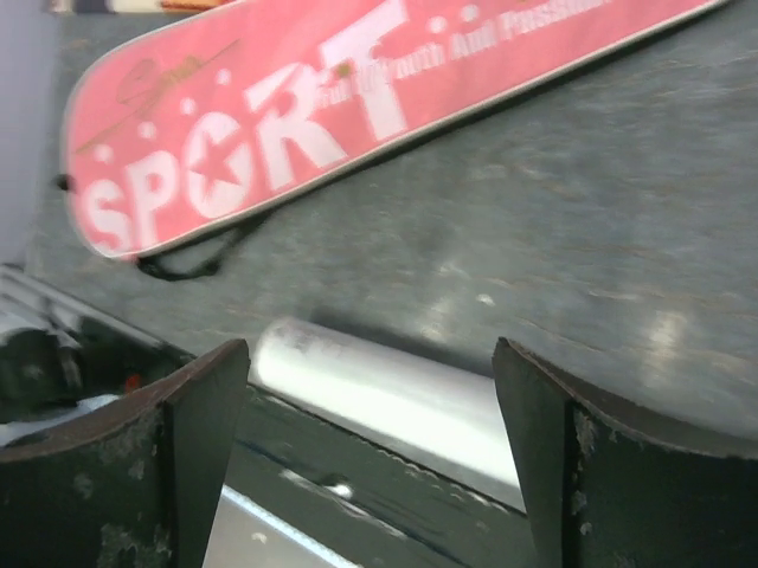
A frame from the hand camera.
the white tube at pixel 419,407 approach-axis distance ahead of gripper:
6.5 cm.
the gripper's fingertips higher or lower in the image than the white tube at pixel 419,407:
Higher.
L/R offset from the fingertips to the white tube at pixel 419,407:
3.3 cm right.
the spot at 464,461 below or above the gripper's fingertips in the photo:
Below.
